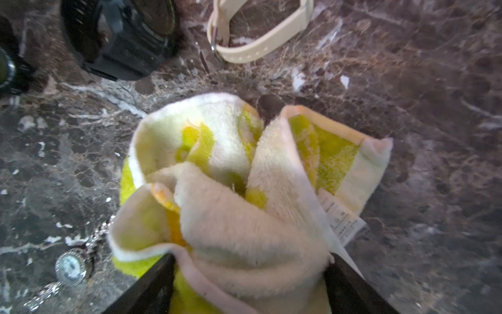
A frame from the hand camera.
1. Q: how far are the fingertips from the round dial at pixel (74, 265)? A rough figure will do.
The gap is 150 mm.
2. Vertically, in the gripper's view, how far is the yellow-and-cream cloth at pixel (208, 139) from the jaws' center line? A rough figure will do.
Move 55 mm up.
3. Do you need to move left to be aligned with the yellow-and-cream cloth? (yes/no)
Yes
4. Alignment to the watch at pixel (119, 35), two components please: lateral and vertical. A rough figure will do.
Shift 72 mm left and 102 mm up.
5. How far does the camera sit from the yellow-and-cream cloth? A rough figure will do.
About 96 mm.
6. How much further along its pointing direction must the tool tip go to reach the level of the watch at pixel (119, 35)? A rough figure will do.
Something like 51 mm.
